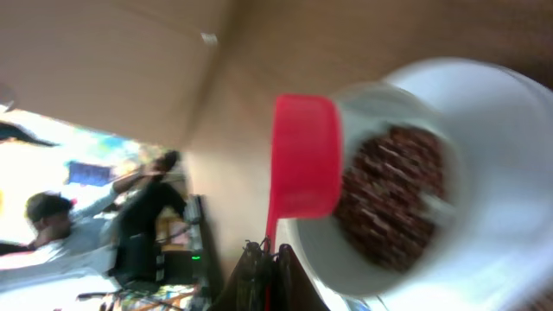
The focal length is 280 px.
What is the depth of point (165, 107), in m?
0.920
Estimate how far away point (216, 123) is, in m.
0.697
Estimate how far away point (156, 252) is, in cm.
49.1
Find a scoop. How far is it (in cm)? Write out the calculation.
Location: (306, 156)
Edges: (302, 218), (310, 96)
Size in pixels = √((310 − 302)² + (218 − 96)²) = 122 px
Real size ≈ 4.7 cm
Depth = focal length × real size ÷ size in pixels = 280 × 4.7 ÷ 122 = 10.8 cm
